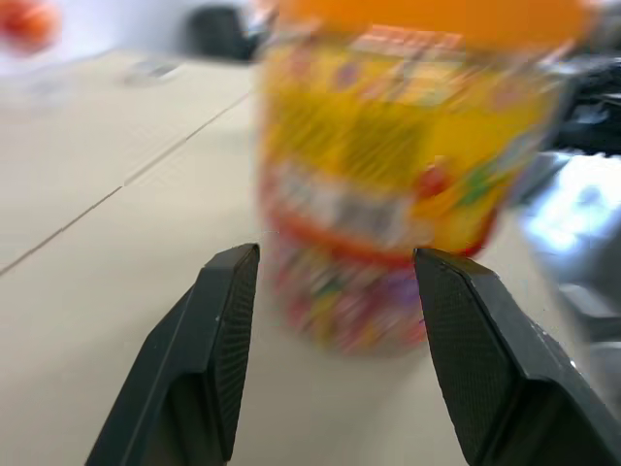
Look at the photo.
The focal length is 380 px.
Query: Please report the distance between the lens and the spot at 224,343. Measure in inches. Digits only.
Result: 2.6
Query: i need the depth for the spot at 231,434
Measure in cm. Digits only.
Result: 7.0
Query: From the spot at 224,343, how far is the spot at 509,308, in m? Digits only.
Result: 0.050
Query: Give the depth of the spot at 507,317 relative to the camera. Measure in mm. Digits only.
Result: 65
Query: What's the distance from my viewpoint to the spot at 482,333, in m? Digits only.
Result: 0.065
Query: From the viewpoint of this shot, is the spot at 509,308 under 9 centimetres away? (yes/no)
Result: Yes
